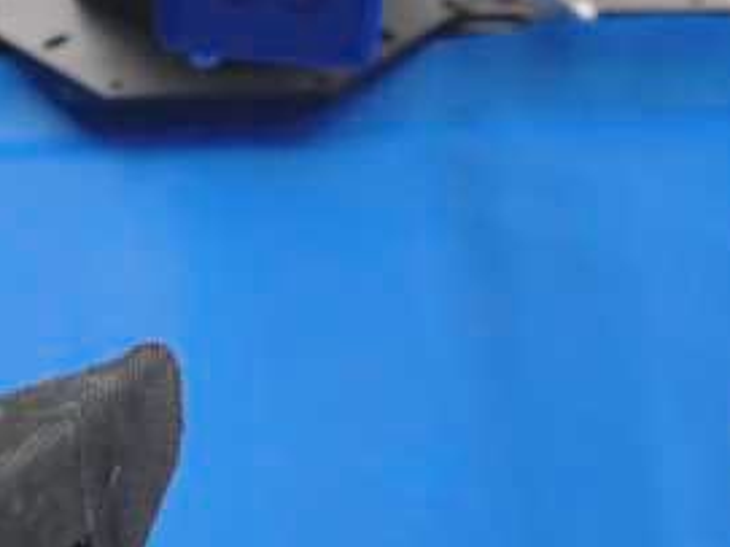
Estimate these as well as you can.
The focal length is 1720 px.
[INFO] real distance point <44, 233> to point <292, 141> (centimetres): 10.5
[INFO] direct distance point <332, 480>–point <243, 332> (centimetres): 7.4
[INFO] point <39, 57> / point <639, 330> distance (centimetres): 25.8
[INFO] depth at point <39, 57> (centimetres): 67.9
[INFO] measured depth of point <243, 332> (centimetres): 60.1
[INFO] point <639, 330> depth (from camera) (centimetres): 60.5
[INFO] excess range of point <44, 233> relative to point <332, 480> (centimetres): 8.5
